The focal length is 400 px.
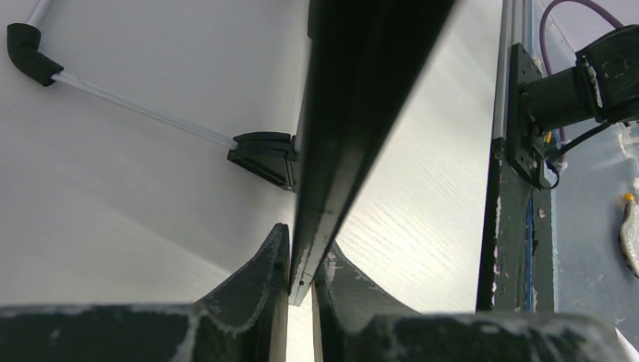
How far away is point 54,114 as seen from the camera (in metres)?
0.157

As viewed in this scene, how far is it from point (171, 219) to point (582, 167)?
0.615 meters

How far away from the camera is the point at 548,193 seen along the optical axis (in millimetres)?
475

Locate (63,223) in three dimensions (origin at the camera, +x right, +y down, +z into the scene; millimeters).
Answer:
(-100, 16, 150)

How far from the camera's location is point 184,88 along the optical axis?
0.198m

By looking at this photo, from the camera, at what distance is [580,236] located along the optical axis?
0.520m

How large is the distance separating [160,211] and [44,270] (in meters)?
0.049

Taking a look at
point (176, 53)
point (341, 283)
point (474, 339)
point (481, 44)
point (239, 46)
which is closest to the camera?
point (474, 339)

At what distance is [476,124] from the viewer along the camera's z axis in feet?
1.332

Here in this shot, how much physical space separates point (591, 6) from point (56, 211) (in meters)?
0.820

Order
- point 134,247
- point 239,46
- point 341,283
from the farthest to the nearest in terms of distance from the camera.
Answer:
point 239,46 > point 134,247 > point 341,283

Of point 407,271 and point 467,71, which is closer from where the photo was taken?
point 407,271

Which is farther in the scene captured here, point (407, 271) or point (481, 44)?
point (481, 44)

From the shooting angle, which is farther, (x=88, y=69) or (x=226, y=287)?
(x=88, y=69)

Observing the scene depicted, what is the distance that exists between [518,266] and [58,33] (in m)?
0.403

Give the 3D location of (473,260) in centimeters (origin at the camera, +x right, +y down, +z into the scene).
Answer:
(13.0, 6.8, 34.2)

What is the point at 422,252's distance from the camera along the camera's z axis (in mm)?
297

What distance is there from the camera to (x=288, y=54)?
0.252 meters

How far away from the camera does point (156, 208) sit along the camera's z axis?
6.92 inches

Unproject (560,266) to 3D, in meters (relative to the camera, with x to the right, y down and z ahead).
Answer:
(0.270, 0.096, 0.454)

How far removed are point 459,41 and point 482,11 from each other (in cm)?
10.1

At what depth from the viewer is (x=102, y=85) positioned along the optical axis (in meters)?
0.172
